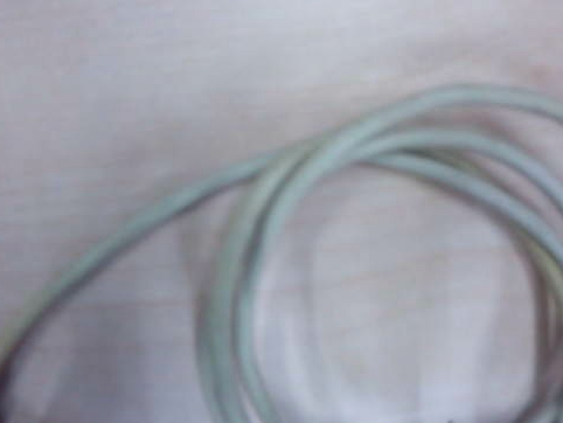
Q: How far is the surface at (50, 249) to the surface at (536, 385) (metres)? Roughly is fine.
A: 0.10
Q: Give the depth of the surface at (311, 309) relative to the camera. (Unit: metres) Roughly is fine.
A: 0.10
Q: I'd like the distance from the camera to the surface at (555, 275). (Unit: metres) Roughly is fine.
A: 0.11
